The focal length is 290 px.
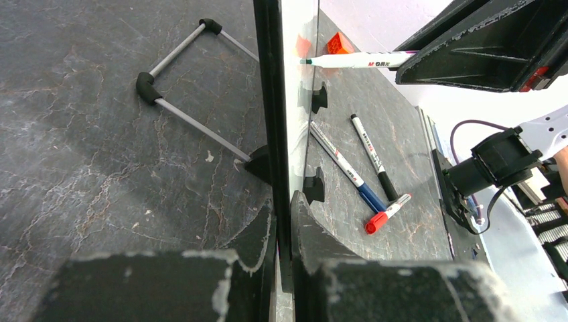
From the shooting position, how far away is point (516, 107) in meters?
0.758

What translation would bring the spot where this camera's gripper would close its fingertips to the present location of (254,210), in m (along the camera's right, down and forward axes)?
(-0.024, 0.019, 0.072)

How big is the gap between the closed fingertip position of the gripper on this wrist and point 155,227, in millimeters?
79

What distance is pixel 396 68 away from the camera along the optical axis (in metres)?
0.202

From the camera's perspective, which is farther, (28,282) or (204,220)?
(204,220)

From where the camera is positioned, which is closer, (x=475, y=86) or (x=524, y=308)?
(x=475, y=86)

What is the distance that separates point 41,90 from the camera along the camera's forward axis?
6.50 inches

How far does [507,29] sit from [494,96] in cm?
71.0

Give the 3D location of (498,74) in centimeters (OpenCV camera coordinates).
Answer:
(14.6, -6.1, 20.1)

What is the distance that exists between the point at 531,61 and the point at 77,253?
280 mm

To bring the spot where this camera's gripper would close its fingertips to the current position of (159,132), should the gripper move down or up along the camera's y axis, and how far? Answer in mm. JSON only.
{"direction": "up", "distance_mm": 39}

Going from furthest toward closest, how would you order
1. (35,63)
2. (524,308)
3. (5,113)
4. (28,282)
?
(524,308) → (35,63) → (5,113) → (28,282)

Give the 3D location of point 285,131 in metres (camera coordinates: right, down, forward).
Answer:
(-0.001, -0.009, 0.083)

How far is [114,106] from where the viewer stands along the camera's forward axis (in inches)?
7.49

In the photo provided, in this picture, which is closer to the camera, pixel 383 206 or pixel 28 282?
pixel 28 282

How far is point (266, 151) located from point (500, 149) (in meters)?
0.449

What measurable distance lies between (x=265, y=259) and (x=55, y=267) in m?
0.114

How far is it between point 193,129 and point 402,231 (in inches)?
10.88

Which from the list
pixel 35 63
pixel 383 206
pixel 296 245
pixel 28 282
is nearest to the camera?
pixel 296 245

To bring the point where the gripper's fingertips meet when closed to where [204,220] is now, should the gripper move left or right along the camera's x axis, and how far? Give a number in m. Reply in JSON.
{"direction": "left", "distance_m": 0.053}

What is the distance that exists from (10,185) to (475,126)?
94.7 centimetres

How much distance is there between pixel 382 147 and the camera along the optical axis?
0.460 meters

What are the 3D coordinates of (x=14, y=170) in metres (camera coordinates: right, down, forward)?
(-0.131, 0.004, 0.138)

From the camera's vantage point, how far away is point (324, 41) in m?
0.563

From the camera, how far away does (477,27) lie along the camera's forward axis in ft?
0.569

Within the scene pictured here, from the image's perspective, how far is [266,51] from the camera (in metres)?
0.067

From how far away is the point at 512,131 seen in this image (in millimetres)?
479
